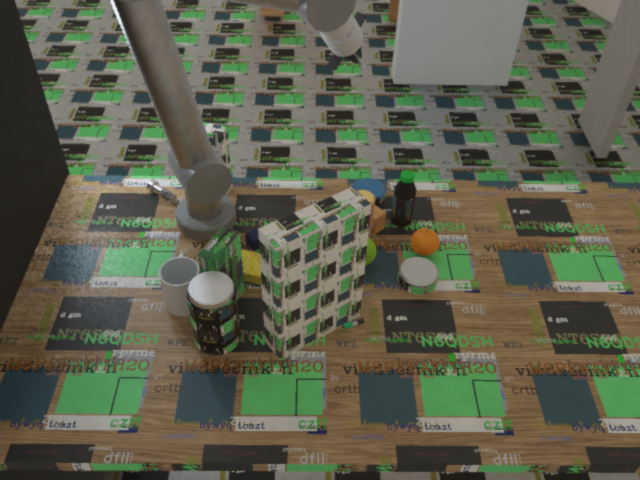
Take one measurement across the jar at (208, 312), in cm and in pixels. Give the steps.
Actual span ~ 8.6 cm
Opposite edges: (190, 315), (237, 310)
Span in the image = sqrt((237 - 190)**2 + (315 - 310)**2) = 47 px
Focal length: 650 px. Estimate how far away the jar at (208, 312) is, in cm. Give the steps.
Depth = focal length * actual span / span in the image = 650 * 8.6 / 47 = 118.9 cm
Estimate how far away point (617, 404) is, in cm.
119.4
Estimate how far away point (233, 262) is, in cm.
127.1
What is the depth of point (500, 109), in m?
3.429
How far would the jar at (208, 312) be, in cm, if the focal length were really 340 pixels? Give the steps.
Depth = focal length * actual span / span in the image = 340 * 8.6 / 47 = 62.2 cm
